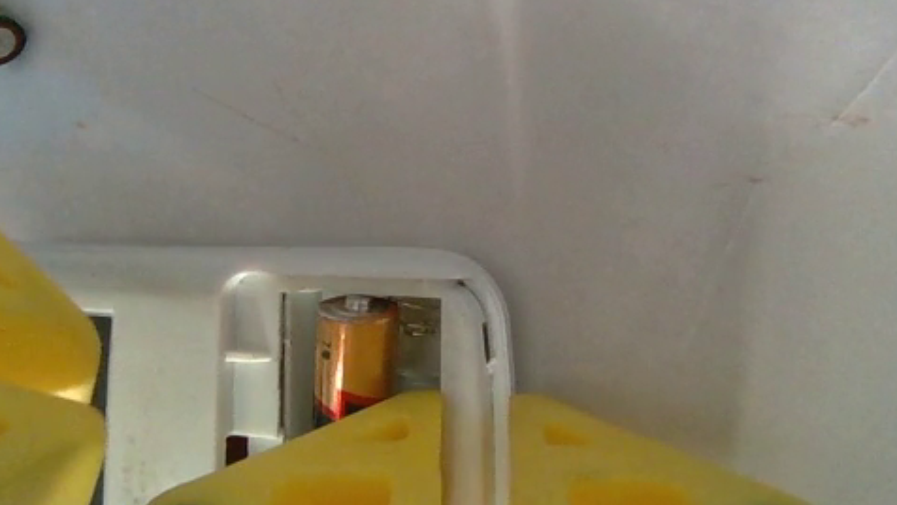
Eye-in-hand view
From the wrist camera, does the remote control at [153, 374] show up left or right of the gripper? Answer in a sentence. To line up with the remote control at [153, 374], the gripper must shift left.
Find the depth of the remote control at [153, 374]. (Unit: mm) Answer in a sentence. From the look of it, the remote control at [153, 374] is 94mm from the camera.
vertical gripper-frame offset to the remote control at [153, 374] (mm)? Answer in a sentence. The TCP, moving up or down in the tool frame to center on the remote control at [153, 374], needs to go 6mm up.
